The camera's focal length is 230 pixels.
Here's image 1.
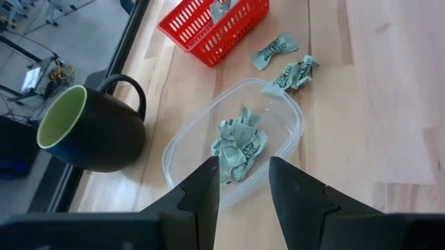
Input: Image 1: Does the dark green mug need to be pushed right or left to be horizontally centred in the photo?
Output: right
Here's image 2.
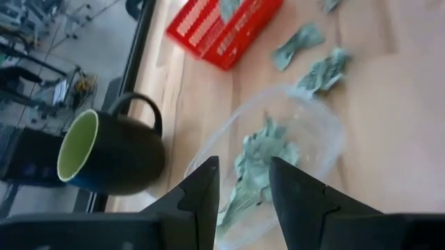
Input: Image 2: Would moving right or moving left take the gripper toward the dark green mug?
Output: left
